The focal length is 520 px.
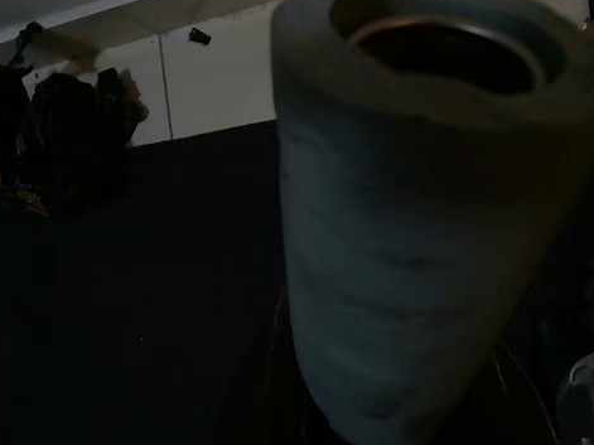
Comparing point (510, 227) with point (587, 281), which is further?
point (587, 281)

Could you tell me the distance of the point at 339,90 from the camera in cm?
4.6

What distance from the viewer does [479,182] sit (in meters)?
0.04

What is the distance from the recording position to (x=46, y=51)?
80.8 cm

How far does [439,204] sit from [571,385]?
1.165 feet

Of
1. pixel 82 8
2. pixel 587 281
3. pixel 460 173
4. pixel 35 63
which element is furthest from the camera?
pixel 35 63

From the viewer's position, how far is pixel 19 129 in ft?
2.47

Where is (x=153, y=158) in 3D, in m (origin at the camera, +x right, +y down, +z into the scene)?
(-0.216, -0.098, 0.797)

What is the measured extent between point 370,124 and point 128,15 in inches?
30.59

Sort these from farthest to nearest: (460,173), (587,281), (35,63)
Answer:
1. (35,63)
2. (587,281)
3. (460,173)

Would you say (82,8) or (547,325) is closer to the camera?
(547,325)

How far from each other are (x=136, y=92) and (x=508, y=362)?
0.81 meters

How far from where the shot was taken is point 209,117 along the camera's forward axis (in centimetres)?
76.0

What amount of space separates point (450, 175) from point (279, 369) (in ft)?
0.11

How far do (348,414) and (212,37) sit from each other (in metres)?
0.77

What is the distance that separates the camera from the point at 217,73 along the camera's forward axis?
758mm

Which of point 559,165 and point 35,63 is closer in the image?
point 559,165

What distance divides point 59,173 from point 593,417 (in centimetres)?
71.3

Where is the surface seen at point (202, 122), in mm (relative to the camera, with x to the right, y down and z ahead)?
(-137, -146, 765)

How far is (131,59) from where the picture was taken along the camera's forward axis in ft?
2.65

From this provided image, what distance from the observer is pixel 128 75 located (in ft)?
2.66

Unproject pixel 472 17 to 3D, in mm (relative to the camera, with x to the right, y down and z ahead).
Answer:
(21, -25, 60)

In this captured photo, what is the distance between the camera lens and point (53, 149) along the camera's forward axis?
740mm
